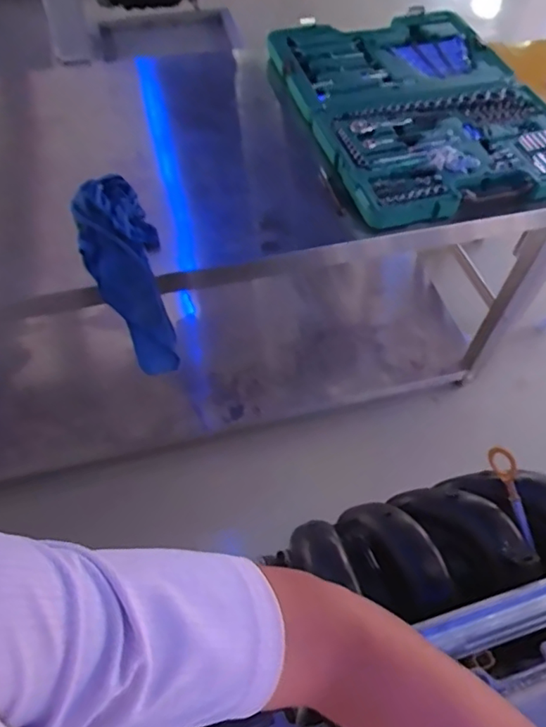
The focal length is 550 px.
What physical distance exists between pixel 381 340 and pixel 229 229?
0.843 meters

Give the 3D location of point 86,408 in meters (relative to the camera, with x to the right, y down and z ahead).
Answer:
(-0.548, 0.131, 1.623)

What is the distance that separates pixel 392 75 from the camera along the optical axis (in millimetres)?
1344

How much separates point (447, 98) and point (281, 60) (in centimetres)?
40.9

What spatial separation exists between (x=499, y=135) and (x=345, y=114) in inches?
13.48

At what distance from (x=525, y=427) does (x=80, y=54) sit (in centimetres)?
235.7

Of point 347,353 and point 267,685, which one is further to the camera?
point 347,353

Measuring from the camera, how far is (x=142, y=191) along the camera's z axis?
118.2 centimetres

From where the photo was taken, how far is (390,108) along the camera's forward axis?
126.8 centimetres

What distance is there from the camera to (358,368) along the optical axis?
1.749 meters

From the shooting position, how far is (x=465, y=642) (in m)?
0.466

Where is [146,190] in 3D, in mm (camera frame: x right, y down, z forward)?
(-268, -368, 1175)

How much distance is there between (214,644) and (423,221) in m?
0.992

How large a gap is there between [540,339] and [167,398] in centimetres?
125.6

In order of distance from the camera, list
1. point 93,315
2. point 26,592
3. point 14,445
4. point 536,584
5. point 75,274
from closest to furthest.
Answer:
point 26,592 → point 536,584 → point 75,274 → point 14,445 → point 93,315

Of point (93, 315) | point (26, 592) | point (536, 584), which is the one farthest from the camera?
point (93, 315)

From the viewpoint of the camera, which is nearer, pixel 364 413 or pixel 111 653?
pixel 111 653

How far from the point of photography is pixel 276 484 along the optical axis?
1819 millimetres

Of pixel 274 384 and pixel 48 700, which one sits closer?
pixel 48 700

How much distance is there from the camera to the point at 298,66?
4.278 ft

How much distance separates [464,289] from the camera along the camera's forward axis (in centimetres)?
196.9

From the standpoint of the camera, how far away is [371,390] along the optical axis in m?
1.736

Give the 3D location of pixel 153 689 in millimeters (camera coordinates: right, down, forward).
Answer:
(-55, 150, 254)
